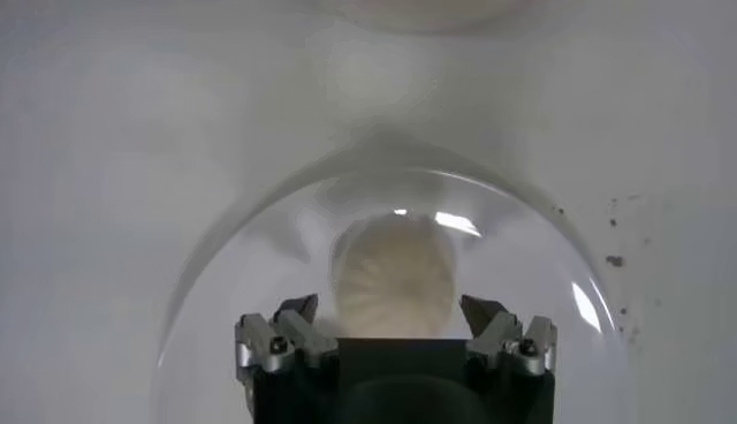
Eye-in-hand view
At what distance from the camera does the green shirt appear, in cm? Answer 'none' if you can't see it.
none
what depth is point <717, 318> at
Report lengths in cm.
Around 29.2 centimeters.
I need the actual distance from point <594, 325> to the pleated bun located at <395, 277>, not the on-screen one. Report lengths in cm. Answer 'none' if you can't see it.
Around 15.5 centimeters.
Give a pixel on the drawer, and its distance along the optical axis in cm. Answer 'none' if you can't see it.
none
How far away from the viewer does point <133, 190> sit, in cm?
Around 25.7 centimeters.
